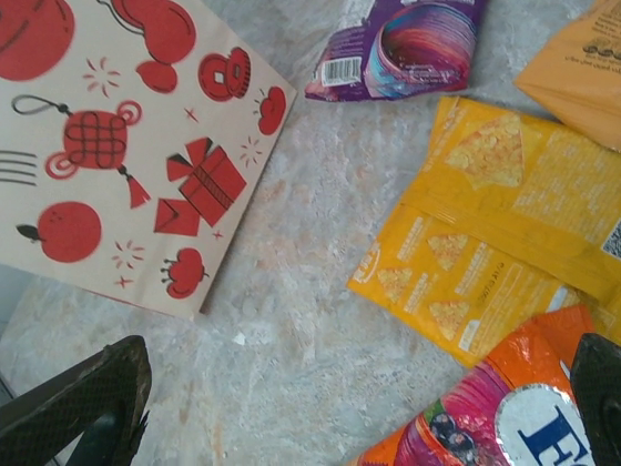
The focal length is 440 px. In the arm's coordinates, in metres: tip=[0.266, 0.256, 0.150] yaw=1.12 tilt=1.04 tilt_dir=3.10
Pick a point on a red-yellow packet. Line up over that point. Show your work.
Red-yellow packet: at (511, 413)
Where the gripper would land: (513, 385)
Error right in the picture ≈ -0.003 m
Error up in the picture ≈ -0.010 m
Picture right, in the arm's axes = (cos(yaw), sin(yaw)) = (cos(1.12), sin(1.12)) = (0.436, 0.900)
Picture up, in the arm's axes = (-sin(yaw), cos(yaw)) = (-0.900, 0.436)
Move = error right × picture right + error up × picture up = -0.003 × (0.436, 0.900) + (-0.010) × (-0.900, 0.436) = (0.008, -0.007) m
New position = tip + move = (0.266, 0.256) + (0.008, -0.007) = (0.274, 0.249) m
Length of the move = √(0.008² + (-0.007)²) = 0.011 m
Lined up before the move (within 0.02 m)? 0.011 < 0.02, so yes
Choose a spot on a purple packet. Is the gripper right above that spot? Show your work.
Purple packet: at (404, 43)
Where the gripper would land: (513, 385)
Error right in the picture ≈ -0.036 m
Error up in the picture ≈ 0.206 m
Picture right, in the arm's axes = (cos(yaw), sin(yaw)) = (cos(1.12), sin(1.12)) = (0.436, 0.900)
Picture up, in the arm's axes = (-sin(yaw), cos(yaw)) = (-0.900, 0.436)
Move = error right × picture right + error up × picture up = -0.036 × (0.436, 0.900) + 0.206 × (-0.900, 0.436) = (-0.201, 0.057) m
New position = tip + move = (0.266, 0.256) + (-0.201, 0.057) = (0.065, 0.313) m
Length of the move = √((-0.201)² + 0.057²) = 0.209 m
Lined up (within 0.02 m)? 0.209 ≥ 0.02, so no
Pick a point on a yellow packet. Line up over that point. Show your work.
Yellow packet: at (610, 222)
Where the gripper would land: (513, 385)
Error right in the picture ≈ 0.049 m
Error up in the picture ≈ 0.065 m
Picture right, in the arm's axes = (cos(yaw), sin(yaw)) = (cos(1.12), sin(1.12)) = (0.436, 0.900)
Picture up, in the arm's axes = (-sin(yaw), cos(yaw)) = (-0.900, 0.436)
Move = error right × picture right + error up × picture up = 0.049 × (0.436, 0.900) + 0.065 × (-0.900, 0.436) = (-0.037, 0.072) m
New position = tip + move = (0.266, 0.256) + (-0.037, 0.072) = (0.229, 0.328) m
Length of the move = √((-0.037)² + 0.072²) = 0.081 m
Lined up before the move (within 0.02 m)? 0.081 ≥ 0.02, so no
